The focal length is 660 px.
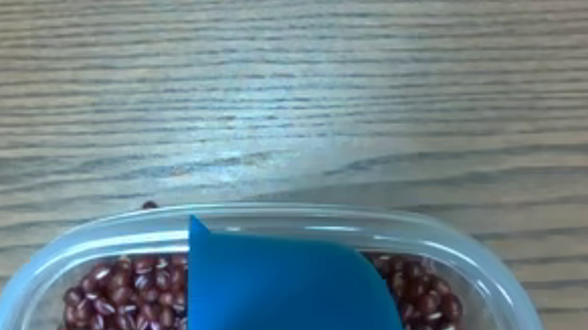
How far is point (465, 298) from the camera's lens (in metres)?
0.219

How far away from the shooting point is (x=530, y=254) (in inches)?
10.02

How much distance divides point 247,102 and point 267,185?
0.033 metres

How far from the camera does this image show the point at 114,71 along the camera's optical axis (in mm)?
256

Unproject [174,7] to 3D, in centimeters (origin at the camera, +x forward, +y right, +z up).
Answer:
(25.8, -4.8, 6.3)

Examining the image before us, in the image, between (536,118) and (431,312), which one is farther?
(536,118)

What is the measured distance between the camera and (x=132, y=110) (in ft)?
0.838

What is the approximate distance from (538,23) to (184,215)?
15.8 centimetres

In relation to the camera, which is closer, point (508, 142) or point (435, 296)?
point (435, 296)

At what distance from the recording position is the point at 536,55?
259mm

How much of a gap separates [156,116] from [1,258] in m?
0.085

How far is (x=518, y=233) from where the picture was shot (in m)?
0.255

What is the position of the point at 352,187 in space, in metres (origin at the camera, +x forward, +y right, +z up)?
(0.255, 0.022, -0.009)

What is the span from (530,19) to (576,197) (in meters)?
0.069

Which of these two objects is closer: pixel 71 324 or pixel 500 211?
pixel 71 324

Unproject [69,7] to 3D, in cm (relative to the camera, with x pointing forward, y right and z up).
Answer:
(25.7, -9.1, 6.4)

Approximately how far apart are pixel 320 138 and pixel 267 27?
1.90 inches

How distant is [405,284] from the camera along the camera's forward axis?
0.214 meters

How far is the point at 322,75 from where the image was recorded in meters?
0.257

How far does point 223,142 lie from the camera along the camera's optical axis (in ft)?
0.838

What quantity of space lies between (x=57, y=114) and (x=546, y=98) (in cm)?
18.9
